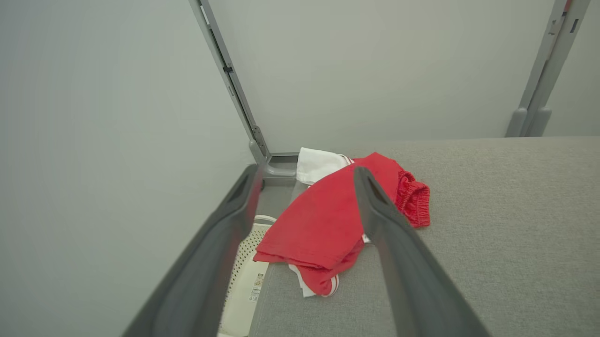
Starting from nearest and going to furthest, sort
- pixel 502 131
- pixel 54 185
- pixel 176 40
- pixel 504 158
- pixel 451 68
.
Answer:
1. pixel 54 185
2. pixel 504 158
3. pixel 176 40
4. pixel 451 68
5. pixel 502 131

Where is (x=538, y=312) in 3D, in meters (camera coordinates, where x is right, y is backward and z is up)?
(0.273, -0.241, -0.172)

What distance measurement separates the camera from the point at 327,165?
16.22 inches

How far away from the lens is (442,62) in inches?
26.80

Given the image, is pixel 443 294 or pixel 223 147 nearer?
pixel 443 294

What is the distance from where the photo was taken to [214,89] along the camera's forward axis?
2.355ft

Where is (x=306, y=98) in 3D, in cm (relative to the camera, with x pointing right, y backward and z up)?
(2.6, -84.8, 23.5)

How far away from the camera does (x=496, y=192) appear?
0.360 metres

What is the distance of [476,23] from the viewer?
59.9 cm

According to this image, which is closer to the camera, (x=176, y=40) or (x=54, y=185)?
(x=54, y=185)

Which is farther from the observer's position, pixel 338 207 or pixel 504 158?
pixel 504 158

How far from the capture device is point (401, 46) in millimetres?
676

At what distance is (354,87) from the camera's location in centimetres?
78.6

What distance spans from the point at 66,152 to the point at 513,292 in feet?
2.177

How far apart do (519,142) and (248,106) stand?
2.702 ft

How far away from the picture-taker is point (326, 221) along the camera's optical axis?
324mm

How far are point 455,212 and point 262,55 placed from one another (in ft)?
2.325

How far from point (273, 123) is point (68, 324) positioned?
791mm

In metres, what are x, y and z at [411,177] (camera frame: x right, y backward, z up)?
(0.181, -0.369, -0.026)

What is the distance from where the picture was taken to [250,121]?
37.38 inches

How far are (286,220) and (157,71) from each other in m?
0.455

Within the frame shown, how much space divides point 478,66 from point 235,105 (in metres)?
0.794

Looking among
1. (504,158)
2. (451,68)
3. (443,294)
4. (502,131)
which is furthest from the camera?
(502,131)
